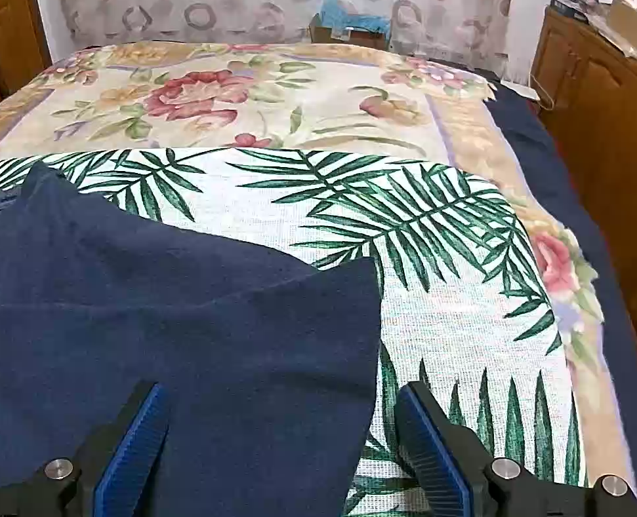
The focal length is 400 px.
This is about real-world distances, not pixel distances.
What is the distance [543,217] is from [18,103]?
1204 mm

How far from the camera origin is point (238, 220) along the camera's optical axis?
0.564 feet

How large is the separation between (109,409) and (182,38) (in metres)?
1.932

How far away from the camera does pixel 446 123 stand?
0.830 metres

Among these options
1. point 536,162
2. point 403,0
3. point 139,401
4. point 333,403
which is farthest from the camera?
point 403,0

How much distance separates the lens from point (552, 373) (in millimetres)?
131

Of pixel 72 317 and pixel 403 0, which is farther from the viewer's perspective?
pixel 403 0

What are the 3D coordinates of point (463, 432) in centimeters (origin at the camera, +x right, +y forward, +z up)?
(3.6, 8.8, -4.1)

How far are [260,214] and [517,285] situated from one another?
0.114 metres

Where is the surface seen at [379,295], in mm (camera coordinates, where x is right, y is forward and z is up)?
(22, 146, -13)

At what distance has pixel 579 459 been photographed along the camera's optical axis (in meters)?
0.109

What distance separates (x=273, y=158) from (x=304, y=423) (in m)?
0.138

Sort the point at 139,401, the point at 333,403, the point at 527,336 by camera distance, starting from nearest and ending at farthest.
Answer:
1. the point at 139,401
2. the point at 333,403
3. the point at 527,336

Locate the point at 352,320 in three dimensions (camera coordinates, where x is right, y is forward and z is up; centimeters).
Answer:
(1.2, 13.7, -2.1)

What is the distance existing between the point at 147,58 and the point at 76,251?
110.0 centimetres

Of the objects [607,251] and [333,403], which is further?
[607,251]

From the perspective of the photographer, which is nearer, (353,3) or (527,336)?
(527,336)

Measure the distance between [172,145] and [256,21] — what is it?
1.201m

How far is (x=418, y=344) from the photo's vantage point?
13.7 cm

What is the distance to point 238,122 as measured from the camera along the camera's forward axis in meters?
0.772

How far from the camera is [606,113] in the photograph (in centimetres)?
106.2

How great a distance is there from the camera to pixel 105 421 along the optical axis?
10.6cm

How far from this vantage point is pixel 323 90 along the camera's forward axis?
2.914 feet
